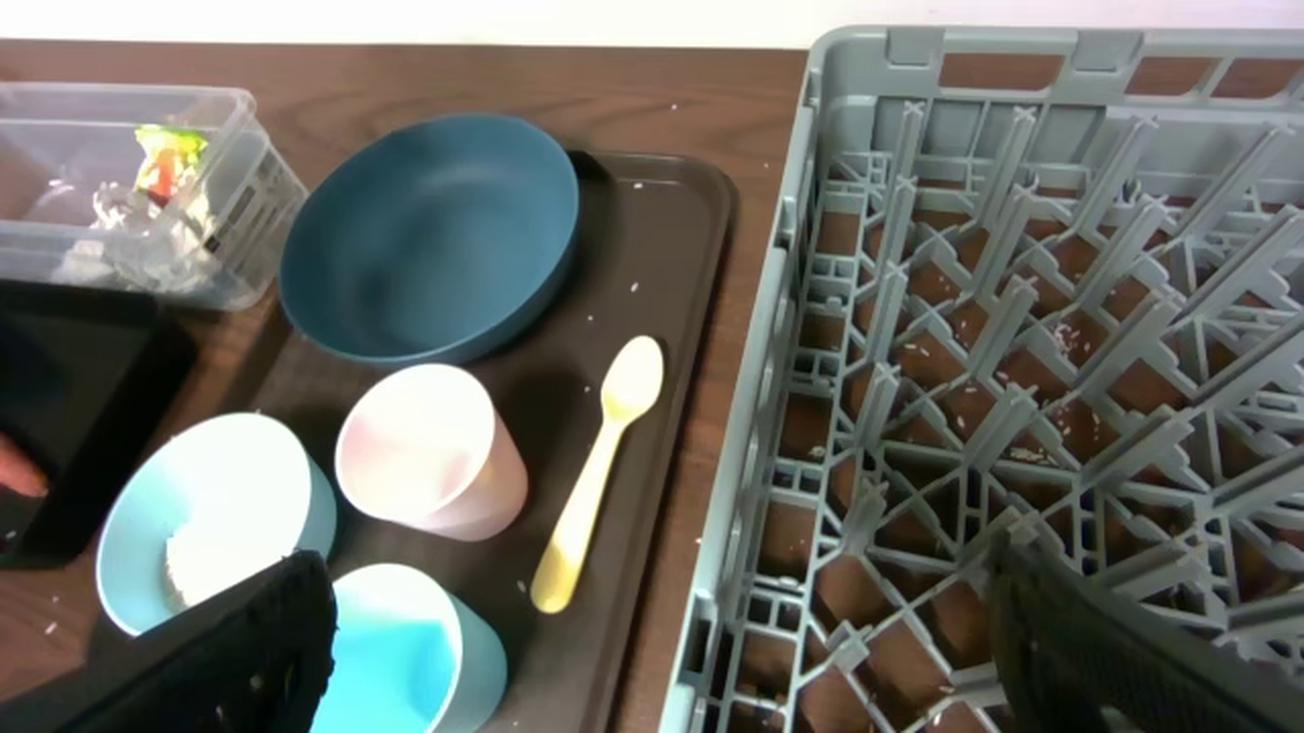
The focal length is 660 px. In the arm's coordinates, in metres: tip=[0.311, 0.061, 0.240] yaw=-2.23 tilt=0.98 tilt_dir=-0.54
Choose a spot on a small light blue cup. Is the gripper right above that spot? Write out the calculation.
Small light blue cup: at (233, 469)
Going straight down, the gripper lands at: (739, 709)
Error right in the picture ≈ -0.280 m
Error up in the picture ≈ 0.122 m
Picture right, in the arm's axes = (cos(yaw), sin(yaw)) = (cos(-2.23), sin(-2.23)) = (-0.612, -0.790)
Picture up, in the arm's axes = (-sin(yaw), cos(yaw)) = (0.790, -0.612)
Move = error right · picture right + error up · picture up = -0.280 · (-0.612, -0.790) + 0.122 · (0.790, -0.612) = (0.268, 0.147) m
Target = tip + move = (0.311, 0.061) + (0.268, 0.147) = (0.579, 0.208) m
Distance to move = √(0.268² + 0.147²) = 0.306 m
Lined up (within 0.02 m)? 0.306 ≥ 0.02, so no
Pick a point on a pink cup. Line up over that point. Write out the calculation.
Pink cup: at (428, 459)
Going straight down, the gripper lands at: (739, 709)
Error right in the picture ≈ -0.150 m
Error up in the picture ≈ 0.114 m
Picture right, in the arm's axes = (cos(yaw), sin(yaw)) = (cos(-2.23), sin(-2.23)) = (-0.612, -0.790)
Picture up, in the arm's axes = (-sin(yaw), cos(yaw)) = (0.790, -0.612)
Move = error right · picture right + error up · picture up = -0.150 · (-0.612, -0.790) + 0.114 · (0.790, -0.612) = (0.182, 0.049) m
Target = tip + move = (0.311, 0.061) + (0.182, 0.049) = (0.493, 0.110) m
Distance to move = √(0.182² + 0.049²) = 0.188 m
Lined up before the move (within 0.02 m)? 0.188 ≥ 0.02, so no
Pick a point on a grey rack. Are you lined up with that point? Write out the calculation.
Grey rack: at (1056, 210)
Going straight down, the gripper lands at: (739, 709)
Error right in the picture ≈ 0.203 m
Error up in the picture ≈ 0.260 m
Picture right, in the arm's axes = (cos(yaw), sin(yaw)) = (cos(-2.23), sin(-2.23)) = (-0.612, -0.790)
Picture up, in the arm's axes = (-sin(yaw), cos(yaw)) = (0.790, -0.612)
Move = error right · picture right + error up · picture up = 0.203 · (-0.612, -0.790) + 0.260 · (0.790, -0.612) = (0.081, -0.319) m
Target = tip + move = (0.311, 0.061) + (0.081, -0.319) = (0.392, -0.258) m
Distance to move = √(0.081² + (-0.319)²) = 0.329 m
Lined up (within 0.02 m)? 0.329 ≥ 0.02, so no
